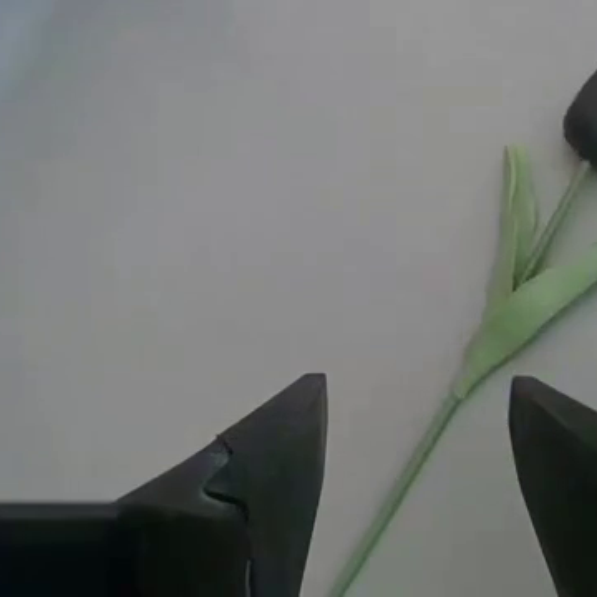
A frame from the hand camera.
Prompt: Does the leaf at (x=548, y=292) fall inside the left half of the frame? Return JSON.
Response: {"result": "no"}

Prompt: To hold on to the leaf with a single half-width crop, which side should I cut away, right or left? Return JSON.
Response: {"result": "left"}

